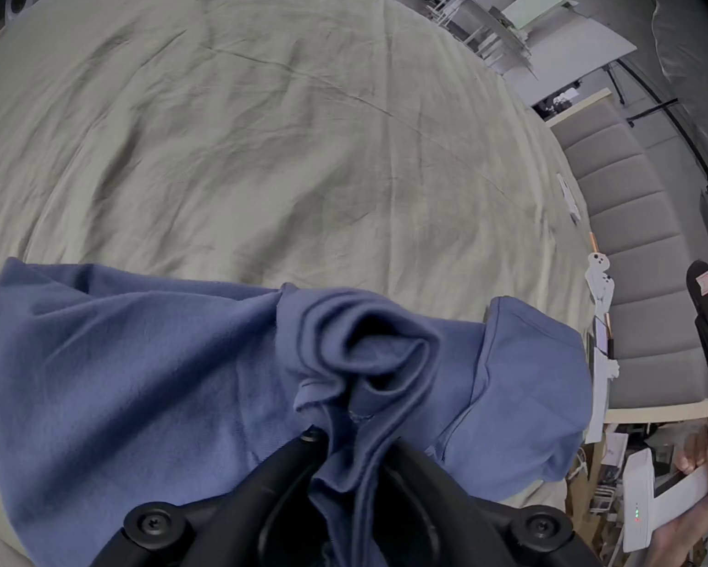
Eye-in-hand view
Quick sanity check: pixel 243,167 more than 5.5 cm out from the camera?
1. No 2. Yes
2
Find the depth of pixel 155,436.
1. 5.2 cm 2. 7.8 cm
2
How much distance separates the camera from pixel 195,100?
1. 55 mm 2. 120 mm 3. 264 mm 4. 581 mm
2
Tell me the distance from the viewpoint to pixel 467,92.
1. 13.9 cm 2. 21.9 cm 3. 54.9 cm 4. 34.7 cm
4
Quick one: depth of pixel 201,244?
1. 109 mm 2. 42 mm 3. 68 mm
1
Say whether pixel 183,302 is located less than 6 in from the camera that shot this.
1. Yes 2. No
1
